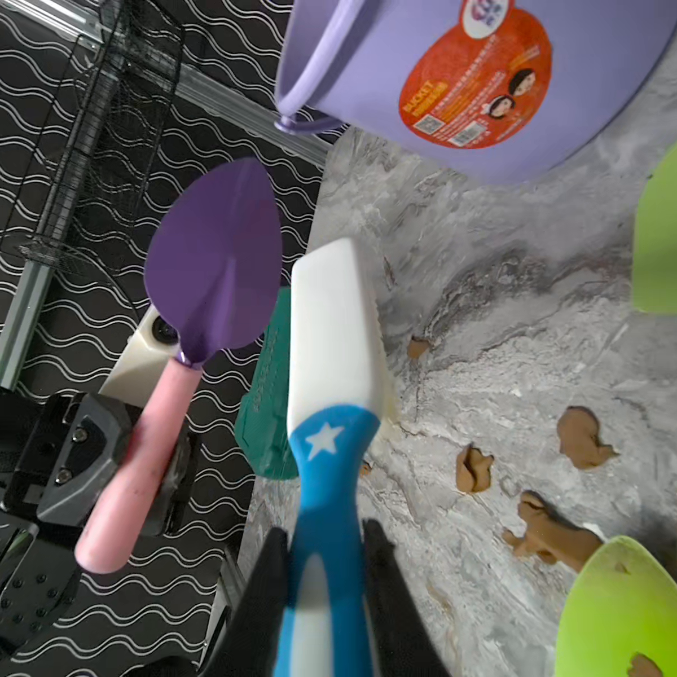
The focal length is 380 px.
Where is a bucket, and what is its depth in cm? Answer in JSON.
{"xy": [489, 83], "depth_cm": 20.2}
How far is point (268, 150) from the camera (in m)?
0.753
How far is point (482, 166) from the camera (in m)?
0.265
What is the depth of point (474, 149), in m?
0.245
